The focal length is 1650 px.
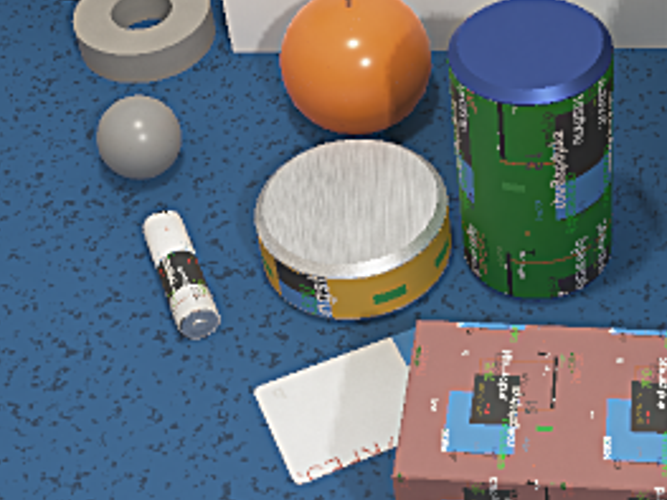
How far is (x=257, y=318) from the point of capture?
730mm

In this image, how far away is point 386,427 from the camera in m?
0.680

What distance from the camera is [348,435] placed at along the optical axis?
26.77 inches

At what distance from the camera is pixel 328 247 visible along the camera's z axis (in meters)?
0.706

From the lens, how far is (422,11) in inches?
32.39

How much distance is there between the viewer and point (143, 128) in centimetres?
77.1

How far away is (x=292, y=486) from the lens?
2.189ft

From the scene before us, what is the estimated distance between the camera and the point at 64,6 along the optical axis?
2.951ft

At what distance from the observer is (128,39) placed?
84.3 cm
